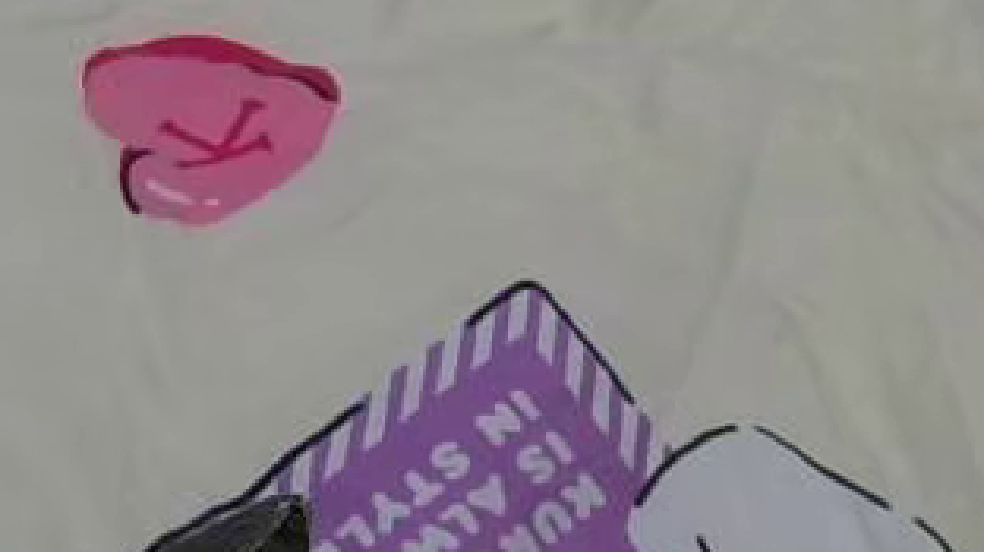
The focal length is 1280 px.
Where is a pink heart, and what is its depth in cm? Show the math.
Pixel: (212, 115)
Edge pixels: (122, 143), (339, 99)
Size in pixels = sqrt((339 - 122)**2 + (143 - 99)**2) = 221 px
Real size ~ 6.2 cm
Depth = focal length * real size / size in pixels = 1280 * 6.2 / 221 = 35.9 cm
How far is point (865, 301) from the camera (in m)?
0.353
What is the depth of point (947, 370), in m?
0.345
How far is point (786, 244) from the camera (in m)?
0.360
